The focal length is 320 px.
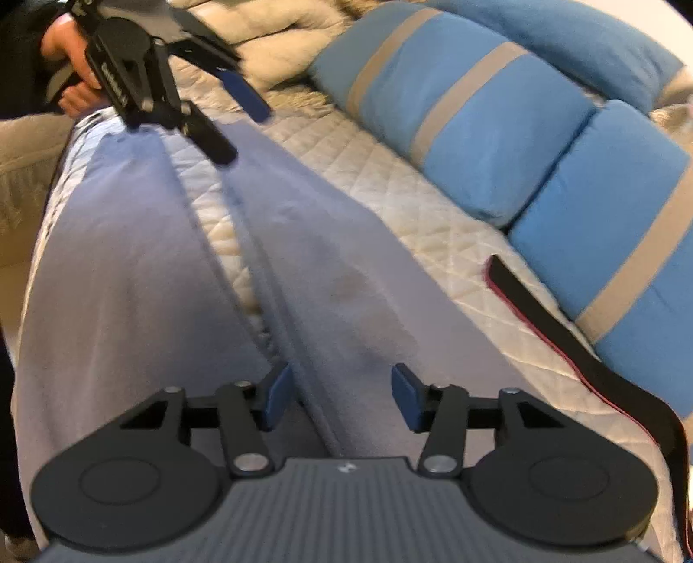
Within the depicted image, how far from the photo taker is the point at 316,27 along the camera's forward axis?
52.5 cm

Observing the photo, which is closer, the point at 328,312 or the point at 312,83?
the point at 328,312

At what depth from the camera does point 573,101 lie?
0.33 meters

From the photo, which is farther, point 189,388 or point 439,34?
point 439,34

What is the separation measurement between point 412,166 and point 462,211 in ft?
0.46

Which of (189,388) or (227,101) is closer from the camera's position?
(189,388)

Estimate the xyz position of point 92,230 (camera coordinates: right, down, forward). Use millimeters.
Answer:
(-194, -46, 188)

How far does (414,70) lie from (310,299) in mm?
487

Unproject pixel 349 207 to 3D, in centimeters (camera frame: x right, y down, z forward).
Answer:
(0.6, -8.3, 31.4)

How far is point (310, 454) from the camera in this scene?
139mm

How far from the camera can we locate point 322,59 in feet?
1.88

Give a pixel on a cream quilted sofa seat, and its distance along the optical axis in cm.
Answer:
(390, 182), 42.9 cm

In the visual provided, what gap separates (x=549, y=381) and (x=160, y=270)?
0.34m

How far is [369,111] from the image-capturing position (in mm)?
544

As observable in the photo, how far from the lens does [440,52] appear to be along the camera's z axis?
0.43m

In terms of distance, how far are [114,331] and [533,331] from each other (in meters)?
0.37

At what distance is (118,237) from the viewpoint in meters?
0.19

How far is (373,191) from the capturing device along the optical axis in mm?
394
